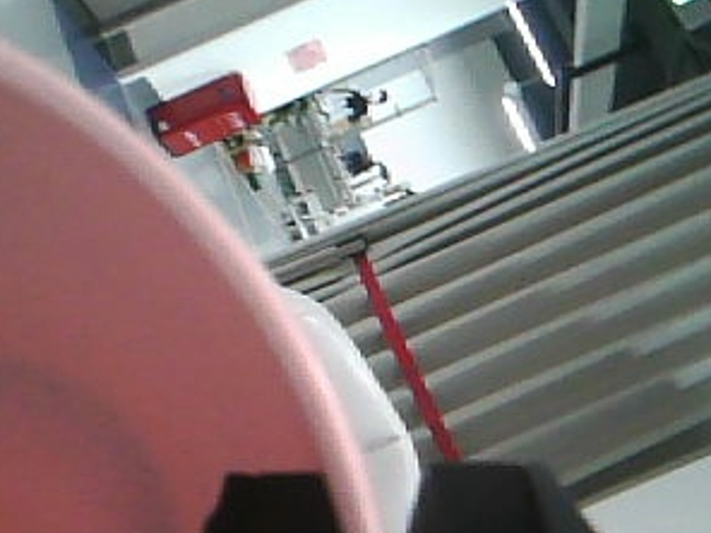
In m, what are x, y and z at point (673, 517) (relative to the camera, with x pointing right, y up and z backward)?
(0.737, -0.580, -2.763)

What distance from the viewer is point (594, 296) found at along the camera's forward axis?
3.482 metres

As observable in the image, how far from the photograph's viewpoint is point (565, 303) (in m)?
3.493

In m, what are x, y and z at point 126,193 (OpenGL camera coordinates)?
(-0.027, 0.009, -0.140)

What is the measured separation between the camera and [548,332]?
348.1 centimetres

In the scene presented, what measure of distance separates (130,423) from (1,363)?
20mm

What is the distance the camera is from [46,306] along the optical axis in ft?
0.520

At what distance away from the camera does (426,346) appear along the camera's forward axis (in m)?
3.554

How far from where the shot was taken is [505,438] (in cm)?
341.1

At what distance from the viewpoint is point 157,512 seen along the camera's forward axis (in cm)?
15.8

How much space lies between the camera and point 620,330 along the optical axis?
11.275 feet

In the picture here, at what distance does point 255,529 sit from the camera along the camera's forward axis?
3.95 inches

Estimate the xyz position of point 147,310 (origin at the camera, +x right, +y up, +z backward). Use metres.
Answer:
(-0.027, -0.006, -0.152)
